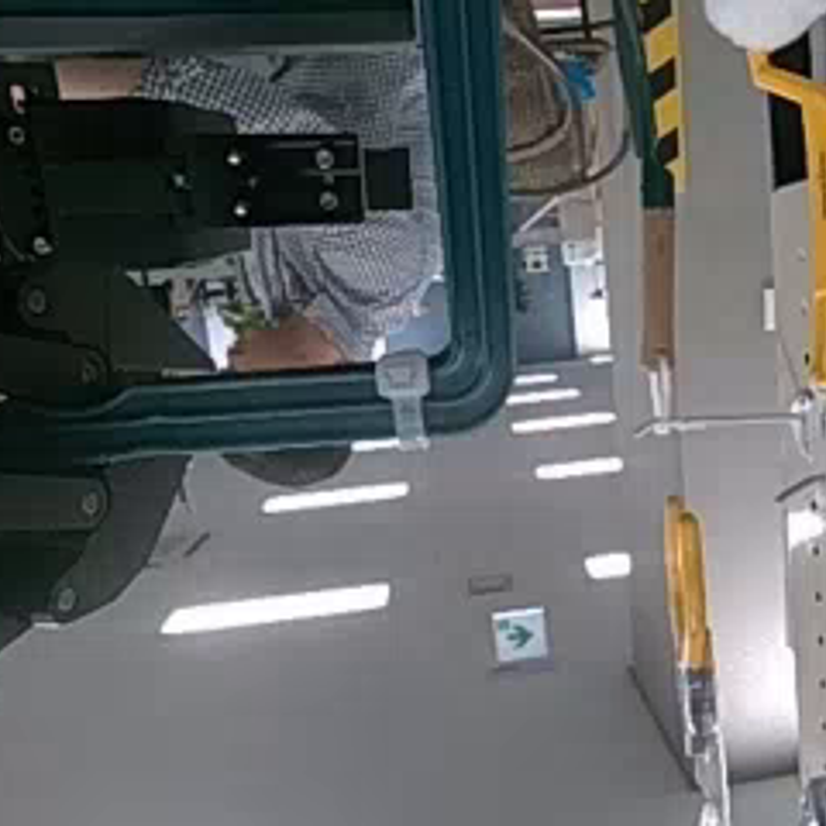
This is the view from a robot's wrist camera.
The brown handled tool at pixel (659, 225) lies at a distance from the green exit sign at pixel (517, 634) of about 329 centimetres.
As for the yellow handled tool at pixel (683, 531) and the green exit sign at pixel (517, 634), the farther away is the green exit sign.
